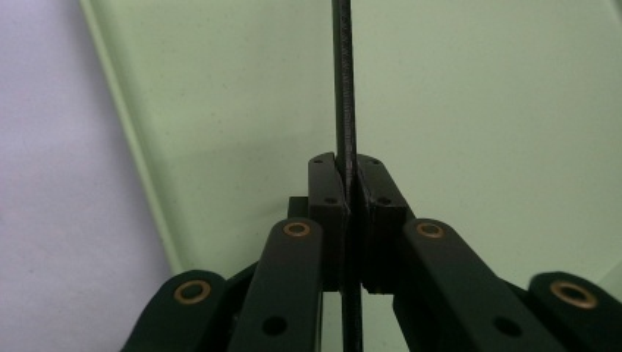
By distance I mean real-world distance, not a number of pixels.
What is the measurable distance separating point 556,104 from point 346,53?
18.0cm

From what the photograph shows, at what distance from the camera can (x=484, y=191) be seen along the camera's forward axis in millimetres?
162

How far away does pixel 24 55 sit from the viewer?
0.333ft

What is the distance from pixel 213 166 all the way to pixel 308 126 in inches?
1.63

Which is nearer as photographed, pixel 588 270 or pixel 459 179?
pixel 459 179

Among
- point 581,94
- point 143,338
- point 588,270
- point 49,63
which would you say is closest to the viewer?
point 143,338

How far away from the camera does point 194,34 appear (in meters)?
0.12

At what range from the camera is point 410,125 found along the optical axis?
15.2 centimetres

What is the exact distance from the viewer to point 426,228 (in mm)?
75

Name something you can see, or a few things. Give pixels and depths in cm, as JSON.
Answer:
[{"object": "tray", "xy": [477, 110], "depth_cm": 17.3}, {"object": "thin stick", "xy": [342, 72], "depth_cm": 9.8}]

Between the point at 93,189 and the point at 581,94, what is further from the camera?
the point at 581,94

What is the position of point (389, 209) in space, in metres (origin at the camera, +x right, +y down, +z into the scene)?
(0.019, 0.008, 0.076)

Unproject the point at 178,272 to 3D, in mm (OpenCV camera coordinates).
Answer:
(-41, 29, 97)

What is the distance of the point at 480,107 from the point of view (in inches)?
6.85

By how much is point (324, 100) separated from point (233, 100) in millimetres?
38

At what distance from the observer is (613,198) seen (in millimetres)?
204

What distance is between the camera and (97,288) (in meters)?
0.10
